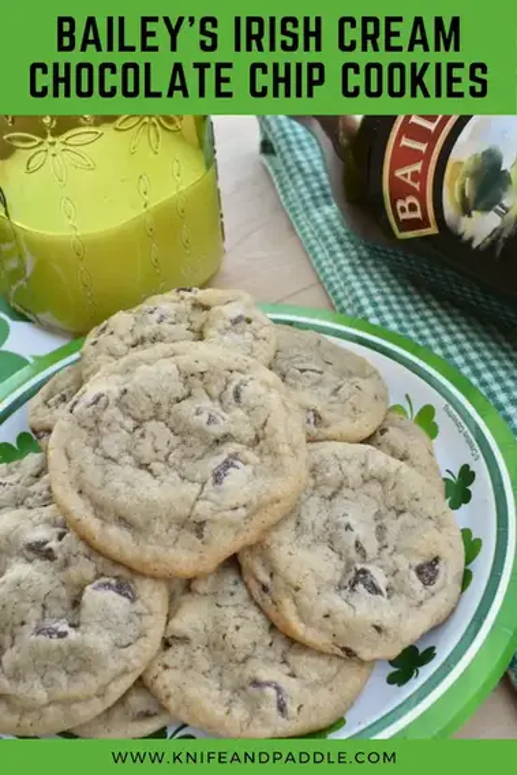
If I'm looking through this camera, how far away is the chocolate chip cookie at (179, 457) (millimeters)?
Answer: approximately 372 mm
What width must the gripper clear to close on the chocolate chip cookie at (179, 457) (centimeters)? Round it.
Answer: approximately 8 cm
